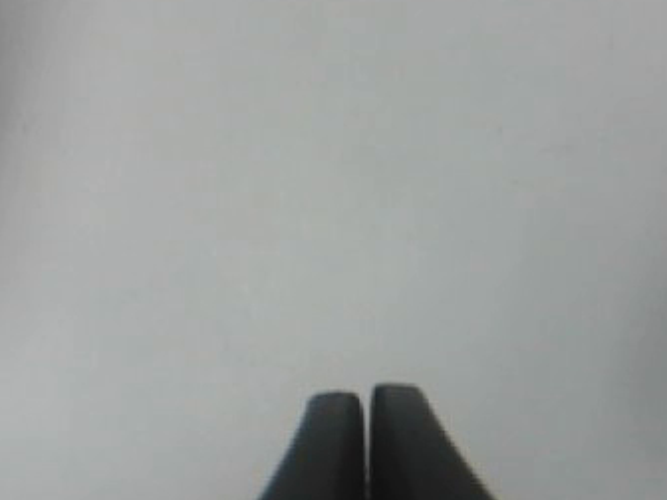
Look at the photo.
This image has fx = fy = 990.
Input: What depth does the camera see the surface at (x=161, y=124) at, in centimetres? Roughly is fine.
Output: About 30 centimetres.
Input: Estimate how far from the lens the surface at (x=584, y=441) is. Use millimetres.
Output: About 279 millimetres.
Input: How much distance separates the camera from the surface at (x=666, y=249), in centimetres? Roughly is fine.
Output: About 27 centimetres.
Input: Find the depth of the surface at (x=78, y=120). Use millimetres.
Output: About 308 millimetres.
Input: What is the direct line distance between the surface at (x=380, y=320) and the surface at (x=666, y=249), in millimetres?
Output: About 83 millimetres.
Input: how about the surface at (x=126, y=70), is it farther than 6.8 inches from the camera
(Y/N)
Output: Y.
